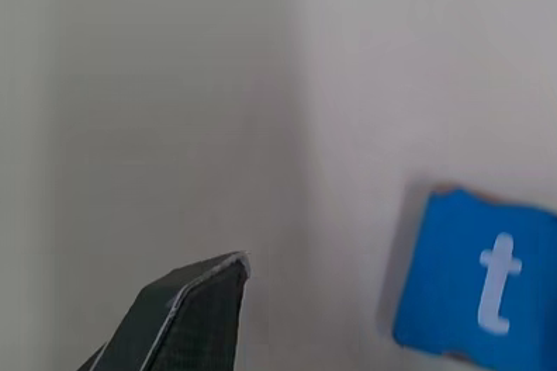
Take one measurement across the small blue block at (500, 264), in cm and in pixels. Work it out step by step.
Physical size ~ 3.0 cm
Edge pixels: (476, 363), (515, 206)
Apparent size = sqrt((515 - 476)**2 + (363 - 206)**2) = 162 px
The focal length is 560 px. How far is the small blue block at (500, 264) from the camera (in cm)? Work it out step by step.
Distance = focal length * physical size / apparent size = 560 * 3.0 / 162 = 10.4 cm
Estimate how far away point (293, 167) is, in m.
0.118
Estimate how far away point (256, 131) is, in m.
0.120
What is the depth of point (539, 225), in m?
0.104
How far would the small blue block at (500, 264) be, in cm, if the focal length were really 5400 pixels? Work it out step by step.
Distance = focal length * physical size / apparent size = 5400 * 3.0 / 162 = 100.0 cm
